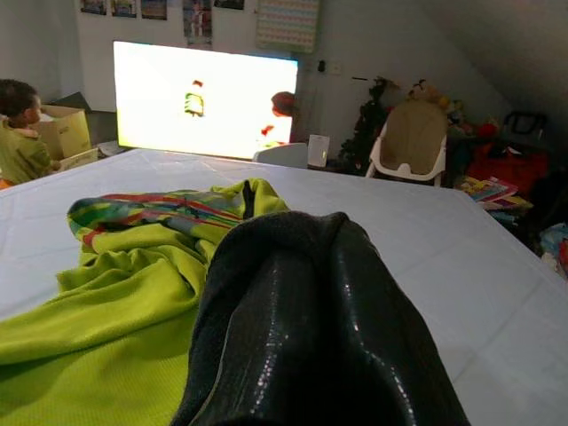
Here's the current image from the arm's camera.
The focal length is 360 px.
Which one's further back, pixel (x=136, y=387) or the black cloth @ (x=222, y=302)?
pixel (x=136, y=387)
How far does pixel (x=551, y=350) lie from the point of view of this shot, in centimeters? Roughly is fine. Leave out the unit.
29
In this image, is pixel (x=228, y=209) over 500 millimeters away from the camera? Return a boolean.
false
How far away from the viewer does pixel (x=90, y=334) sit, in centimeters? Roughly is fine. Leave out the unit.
21
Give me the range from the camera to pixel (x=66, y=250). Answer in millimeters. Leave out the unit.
321
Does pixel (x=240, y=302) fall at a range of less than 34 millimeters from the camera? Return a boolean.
false
